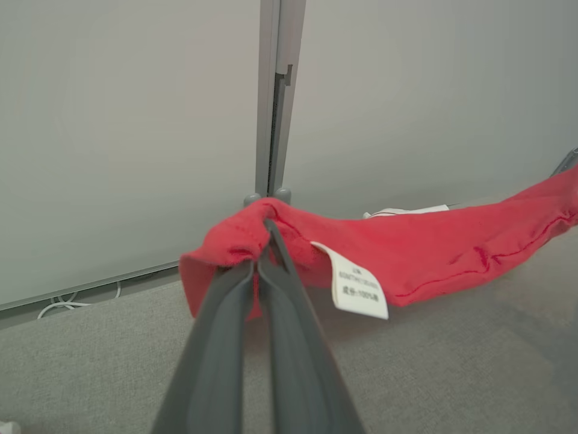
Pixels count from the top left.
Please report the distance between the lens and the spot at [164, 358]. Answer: ~28.5cm
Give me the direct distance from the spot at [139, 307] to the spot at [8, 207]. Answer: ~37.6cm
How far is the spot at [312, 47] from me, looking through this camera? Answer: ~46.7cm
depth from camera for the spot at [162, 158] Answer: ~50.8cm
